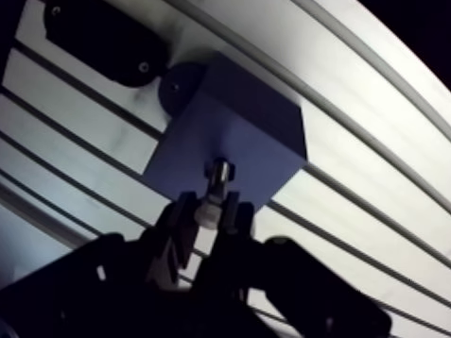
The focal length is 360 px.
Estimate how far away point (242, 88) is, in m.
0.22
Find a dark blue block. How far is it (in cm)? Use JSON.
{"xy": [238, 123], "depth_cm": 19.4}
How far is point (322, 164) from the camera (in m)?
0.29
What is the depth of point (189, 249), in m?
0.15
